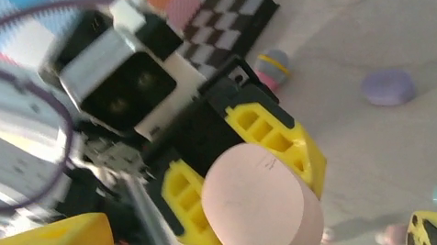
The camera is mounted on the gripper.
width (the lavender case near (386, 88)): 2.3 inches
